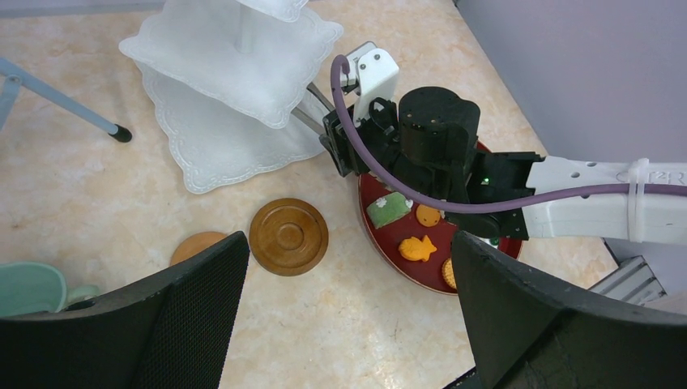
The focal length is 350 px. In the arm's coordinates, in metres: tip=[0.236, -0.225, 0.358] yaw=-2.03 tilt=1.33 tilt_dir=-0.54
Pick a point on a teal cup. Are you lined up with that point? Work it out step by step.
Teal cup: pixel (34, 292)
Going straight down, the gripper lands at: (267, 320)
Gap right in the picture ≈ -0.245 m
Gap up in the picture ≈ 0.016 m
Picture right, in the arm's axes = (cos(yaw), sin(yaw)) = (cos(-2.03), sin(-2.03)) = (-0.443, -0.896)
Picture up, in the arm's axes = (-sin(yaw), cos(yaw)) = (0.896, -0.443)
Move = gap right × picture right + gap up × picture up = -0.245 × (-0.443, -0.896) + 0.016 × (0.896, -0.443) = (0.123, 0.212) m
New position = tip + move = (0.236, -0.225) + (0.123, 0.212) = (0.359, -0.013) m
Length of the move = √(0.123² + 0.212²) = 0.245 m
Lined up (within 0.02 m)? 0.245 ≥ 0.02, so no
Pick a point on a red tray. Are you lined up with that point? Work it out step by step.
Red tray: pixel (423, 271)
Going straight down, the gripper lands at: (267, 320)
Gap right in the picture ≈ 0.223 m
Gap up in the picture ≈ 0.078 m
Picture right, in the arm's axes = (cos(yaw), sin(yaw)) = (cos(-2.03), sin(-2.03)) = (-0.443, -0.896)
Picture up, in the arm's axes = (-sin(yaw), cos(yaw)) = (0.896, -0.443)
Move = gap right × picture right + gap up × picture up = 0.223 × (-0.443, -0.896) + 0.078 × (0.896, -0.443) = (-0.029, -0.234) m
New position = tip + move = (0.236, -0.225) + (-0.029, -0.234) = (0.207, -0.459) m
Length of the move = √((-0.029)² + (-0.234)²) = 0.236 m
Lined up (within 0.02 m)? 0.236 ≥ 0.02, so no
